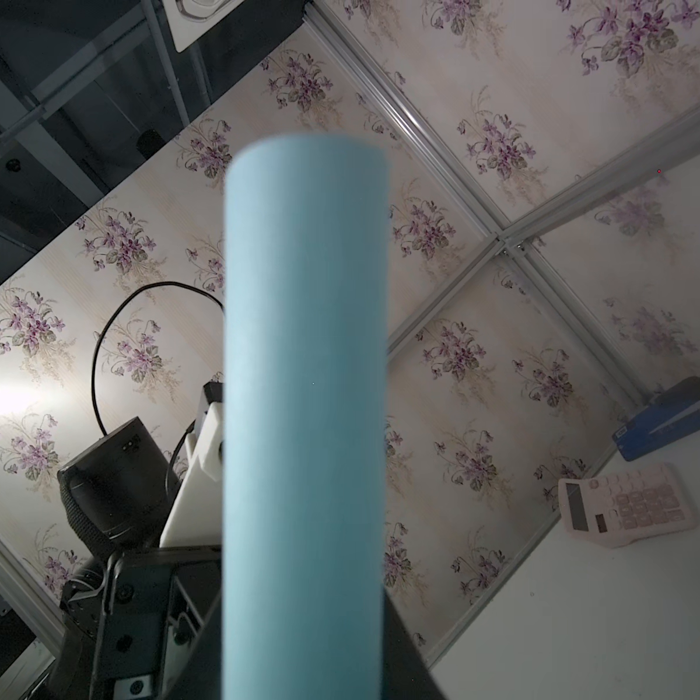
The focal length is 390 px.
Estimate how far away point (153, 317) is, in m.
0.721
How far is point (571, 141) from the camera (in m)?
0.566
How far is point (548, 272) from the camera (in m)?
0.748
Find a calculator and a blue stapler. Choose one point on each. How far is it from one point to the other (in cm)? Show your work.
Calculator: at (626, 506), depth ≈ 56.7 cm
Blue stapler: at (685, 409), depth ≈ 59.8 cm
Gap across the image ≈ 17.1 cm
Depth gap = 59.8 - 56.7 = 3.1 cm
Distance = √(gap across the image² + depth gap²) = √(17.1² + 3.1²) = 17.4 cm
